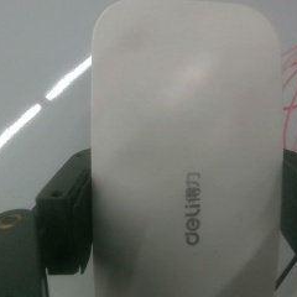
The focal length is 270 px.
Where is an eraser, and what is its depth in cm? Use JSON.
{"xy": [187, 154], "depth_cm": 8.3}
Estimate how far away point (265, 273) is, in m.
0.087
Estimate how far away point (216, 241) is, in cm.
8.4
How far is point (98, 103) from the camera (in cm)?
8.3
